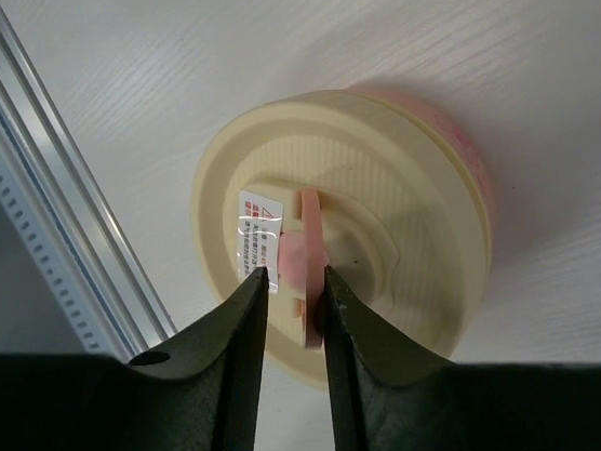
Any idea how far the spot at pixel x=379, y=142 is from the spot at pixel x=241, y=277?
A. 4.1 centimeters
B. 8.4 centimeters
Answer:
B
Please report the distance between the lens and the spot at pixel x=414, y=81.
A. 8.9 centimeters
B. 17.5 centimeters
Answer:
B
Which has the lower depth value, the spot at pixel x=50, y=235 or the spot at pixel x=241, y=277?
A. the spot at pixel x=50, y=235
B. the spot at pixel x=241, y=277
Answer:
B
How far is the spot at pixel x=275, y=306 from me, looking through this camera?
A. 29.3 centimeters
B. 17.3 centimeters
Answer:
B
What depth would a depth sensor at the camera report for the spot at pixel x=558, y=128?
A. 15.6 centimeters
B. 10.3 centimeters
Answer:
A
